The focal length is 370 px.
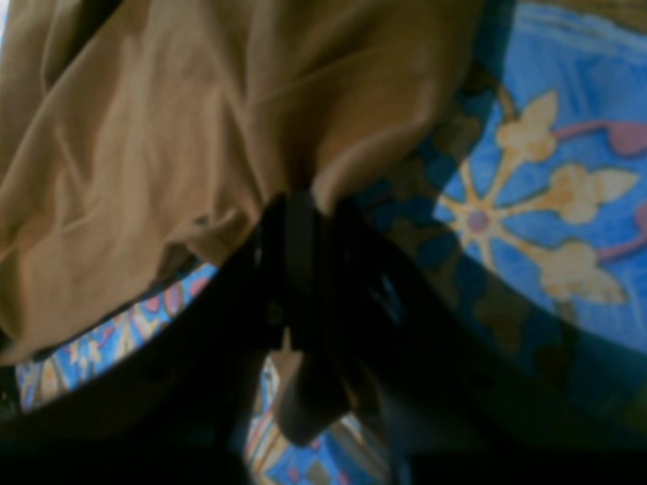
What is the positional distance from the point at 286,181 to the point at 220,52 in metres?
0.067

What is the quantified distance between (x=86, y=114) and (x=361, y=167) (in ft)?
0.563

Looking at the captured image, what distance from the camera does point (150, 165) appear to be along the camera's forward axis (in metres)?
0.155

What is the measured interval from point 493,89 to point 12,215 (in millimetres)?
307

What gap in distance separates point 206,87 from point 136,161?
0.057 m

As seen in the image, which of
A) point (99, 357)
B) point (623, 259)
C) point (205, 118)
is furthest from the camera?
point (99, 357)

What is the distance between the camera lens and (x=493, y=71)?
99 millimetres

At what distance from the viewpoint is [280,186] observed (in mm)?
108

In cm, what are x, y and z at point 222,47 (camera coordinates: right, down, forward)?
(-3.8, -7.3, 13.7)

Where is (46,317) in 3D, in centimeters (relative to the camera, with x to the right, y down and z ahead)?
(-18.8, 5.1, 24.6)

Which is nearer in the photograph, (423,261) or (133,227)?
(423,261)

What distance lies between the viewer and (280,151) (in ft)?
0.350

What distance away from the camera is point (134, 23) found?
0.608ft

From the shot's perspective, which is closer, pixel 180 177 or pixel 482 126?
pixel 482 126

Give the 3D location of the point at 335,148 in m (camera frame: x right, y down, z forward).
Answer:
(0.003, -0.026, 0.104)

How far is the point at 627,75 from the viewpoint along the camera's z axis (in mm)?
84

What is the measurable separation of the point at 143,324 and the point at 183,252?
5.0cm

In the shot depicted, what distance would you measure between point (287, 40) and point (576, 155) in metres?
0.080

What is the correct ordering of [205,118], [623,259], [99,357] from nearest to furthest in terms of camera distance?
[623,259] → [205,118] → [99,357]

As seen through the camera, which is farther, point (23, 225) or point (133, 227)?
point (23, 225)

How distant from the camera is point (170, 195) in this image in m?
0.149

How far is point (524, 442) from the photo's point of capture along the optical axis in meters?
0.048

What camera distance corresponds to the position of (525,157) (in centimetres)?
9.6
